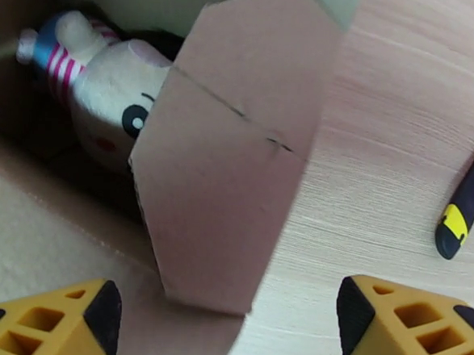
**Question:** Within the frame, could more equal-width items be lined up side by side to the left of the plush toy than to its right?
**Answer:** no

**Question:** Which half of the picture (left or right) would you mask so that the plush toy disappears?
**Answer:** left

